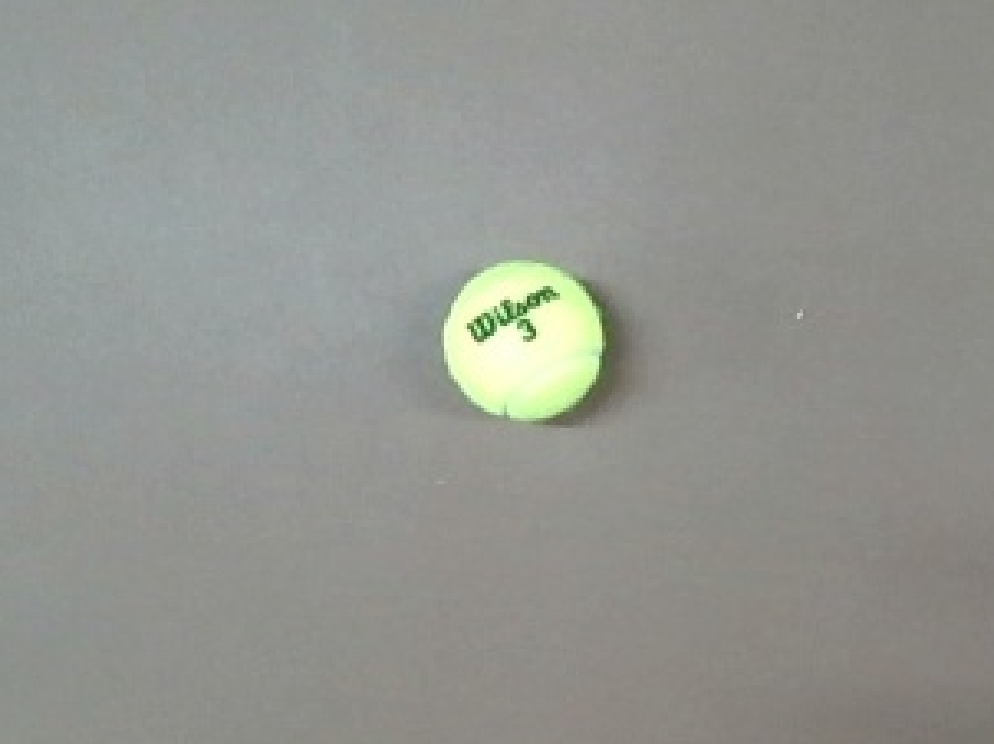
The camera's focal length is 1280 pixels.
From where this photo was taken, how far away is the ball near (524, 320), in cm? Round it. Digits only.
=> 53
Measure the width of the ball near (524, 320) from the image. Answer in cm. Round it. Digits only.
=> 7
